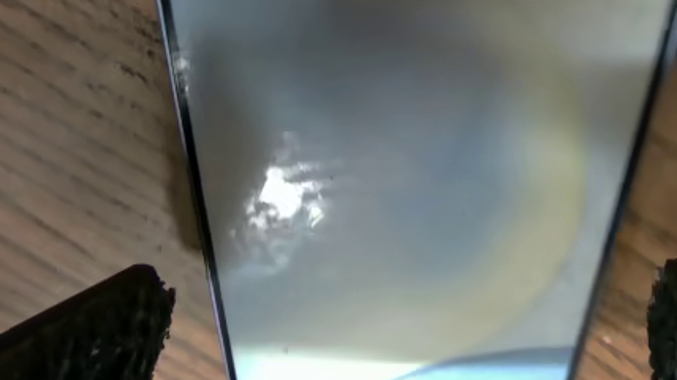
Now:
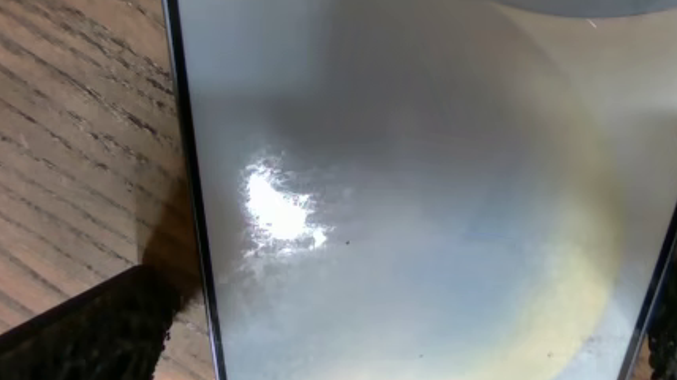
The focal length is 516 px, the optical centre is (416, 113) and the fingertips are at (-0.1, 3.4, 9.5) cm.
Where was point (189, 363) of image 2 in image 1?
[190, 305]
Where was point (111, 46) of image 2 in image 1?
out of view
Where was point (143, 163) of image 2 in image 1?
[136, 111]
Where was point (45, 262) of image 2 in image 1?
[48, 209]
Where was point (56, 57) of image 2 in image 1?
[49, 10]
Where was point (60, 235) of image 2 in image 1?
[62, 183]
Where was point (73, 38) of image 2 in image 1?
out of view
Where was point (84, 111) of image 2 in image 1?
[78, 62]
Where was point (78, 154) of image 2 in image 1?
[75, 104]
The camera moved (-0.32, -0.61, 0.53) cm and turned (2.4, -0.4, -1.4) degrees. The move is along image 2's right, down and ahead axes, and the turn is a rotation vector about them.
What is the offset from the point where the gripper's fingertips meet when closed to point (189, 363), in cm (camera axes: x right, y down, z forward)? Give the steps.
Same point in image 1: (190, 305)
Lens distortion: small
Corrected for the turn = (190, 305) rotated by (-2.4, 0.4, 1.4) degrees = (186, 324)
Shift in y = 324 - 363 = -39 px
Pixels from centre = 324 - 113 = 211 px
Depth = (focal length * move down - pixels from centre * move ahead) / shift = (516 * (-0.61) - 211 * 0.53) / (-39) = (-314.76 - 111.83) / (-39) = -426.59 / (-39) = 10.9 cm
Right of the camera = (x - centre x) * depth / focal length = (189 - 416) * 10.9 / 516 = -4.8 cm
Down from the camera = (y - centre y) * depth / focal length = (363 - 113) * 10.9 / 516 = 5.3 cm
Offset = (right, down, depth) - fingertips = (-4.8, 5.3, 10.9) - (-0.1, 3.4, 9.5) = (-4.7, 1.9, 1.4) cm
If I closed now, would that point be between the fingertips? no
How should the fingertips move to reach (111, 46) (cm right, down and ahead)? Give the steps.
Same point in image 1: out of view, so can't triangulate
Depth by eye ~ 7.6 cm
Right of the camera = (x - centre x) * depth / focal length = (111 - 416) * 7.6 / 516 = -4.5 cm
Down from the camera = (y - centre y) * depth / focal length = (46 - 113) * 7.6 / 516 = -1.0 cm
Offset = (right, down, depth) - fingertips = (-4.5, -1.0, 7.6) - (-0.1, 3.4, 9.5) = (-4.4, -4.4, -1.9) cm
If I closed now, would that point be between the fingertips? no
